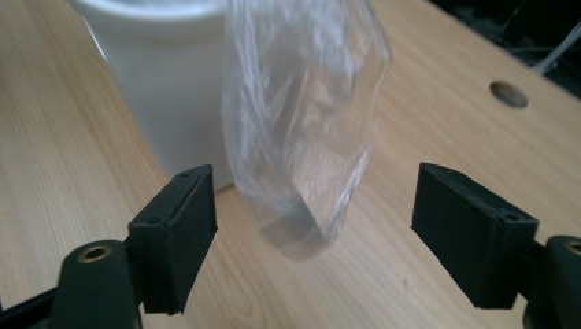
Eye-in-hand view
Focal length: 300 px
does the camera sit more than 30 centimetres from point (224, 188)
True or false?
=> False
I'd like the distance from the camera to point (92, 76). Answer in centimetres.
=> About 28.8 centimetres from the camera.
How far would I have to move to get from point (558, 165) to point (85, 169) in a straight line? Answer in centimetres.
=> ~46.0 centimetres
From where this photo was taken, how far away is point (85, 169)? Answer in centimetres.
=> Point (85, 169) sits about 23.3 centimetres away.
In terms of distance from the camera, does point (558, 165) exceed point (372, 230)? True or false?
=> True
